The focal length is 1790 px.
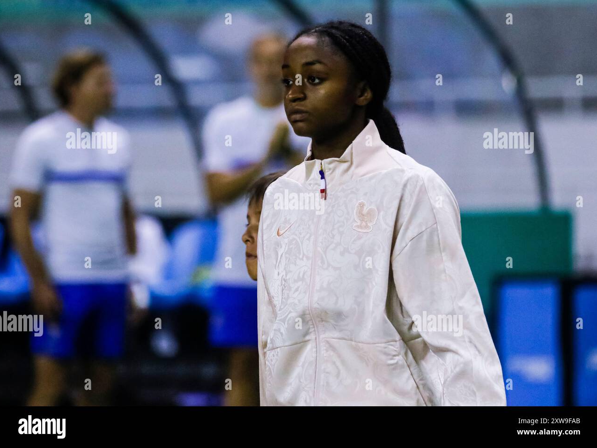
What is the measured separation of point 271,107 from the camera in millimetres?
7074

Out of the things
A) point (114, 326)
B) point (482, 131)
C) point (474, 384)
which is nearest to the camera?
point (474, 384)

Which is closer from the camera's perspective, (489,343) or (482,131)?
(489,343)

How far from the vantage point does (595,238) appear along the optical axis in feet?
25.9

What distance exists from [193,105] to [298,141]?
1984 mm

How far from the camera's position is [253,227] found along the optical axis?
194 inches

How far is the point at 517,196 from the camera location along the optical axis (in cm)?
810

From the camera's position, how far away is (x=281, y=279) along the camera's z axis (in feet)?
13.4

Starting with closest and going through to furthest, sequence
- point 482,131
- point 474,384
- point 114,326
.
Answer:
point 474,384, point 114,326, point 482,131

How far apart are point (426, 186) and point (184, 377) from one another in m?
4.90

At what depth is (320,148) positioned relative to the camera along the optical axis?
4.21 m

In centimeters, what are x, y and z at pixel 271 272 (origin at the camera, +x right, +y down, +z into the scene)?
(-6, 11, 417)

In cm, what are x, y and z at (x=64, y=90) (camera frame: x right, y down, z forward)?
(-96, -55, 737)

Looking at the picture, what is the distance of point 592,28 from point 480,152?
2.61 feet

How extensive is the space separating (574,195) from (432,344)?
4.48 metres

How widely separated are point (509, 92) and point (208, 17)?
1.59 m

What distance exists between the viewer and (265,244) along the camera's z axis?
4250 mm

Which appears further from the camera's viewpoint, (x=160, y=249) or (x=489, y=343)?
(x=160, y=249)

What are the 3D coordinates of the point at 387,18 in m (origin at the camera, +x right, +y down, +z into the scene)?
(0.41, -0.94, 8.22)

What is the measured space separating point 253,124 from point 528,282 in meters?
1.50

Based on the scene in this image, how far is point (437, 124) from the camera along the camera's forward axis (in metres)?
8.69

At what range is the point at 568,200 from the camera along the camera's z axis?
26.5ft

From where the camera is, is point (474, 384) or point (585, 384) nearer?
point (474, 384)
